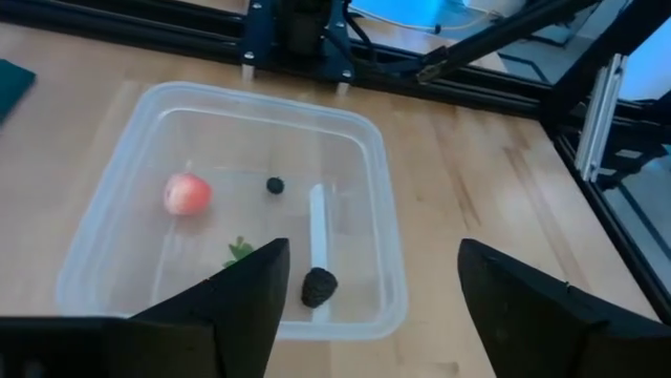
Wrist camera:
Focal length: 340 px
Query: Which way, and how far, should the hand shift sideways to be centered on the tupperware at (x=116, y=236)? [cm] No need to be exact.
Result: 13 to the left
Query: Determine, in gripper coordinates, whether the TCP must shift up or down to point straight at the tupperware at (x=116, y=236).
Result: down
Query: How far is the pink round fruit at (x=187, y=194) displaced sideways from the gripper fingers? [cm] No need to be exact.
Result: 11 to the left
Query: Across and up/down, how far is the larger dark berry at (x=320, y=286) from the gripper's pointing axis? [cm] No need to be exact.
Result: 2 to the left, 8 down
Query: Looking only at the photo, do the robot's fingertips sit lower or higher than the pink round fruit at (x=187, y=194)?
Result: lower
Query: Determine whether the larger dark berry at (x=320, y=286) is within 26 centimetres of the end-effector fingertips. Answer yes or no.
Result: yes
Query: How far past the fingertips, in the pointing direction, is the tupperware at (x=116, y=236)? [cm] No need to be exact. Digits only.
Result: 6
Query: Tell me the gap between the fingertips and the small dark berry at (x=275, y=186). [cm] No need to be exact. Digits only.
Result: 18
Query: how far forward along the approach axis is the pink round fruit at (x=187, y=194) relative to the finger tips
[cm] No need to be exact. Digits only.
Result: 12
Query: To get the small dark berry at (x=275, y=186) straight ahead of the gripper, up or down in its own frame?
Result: down
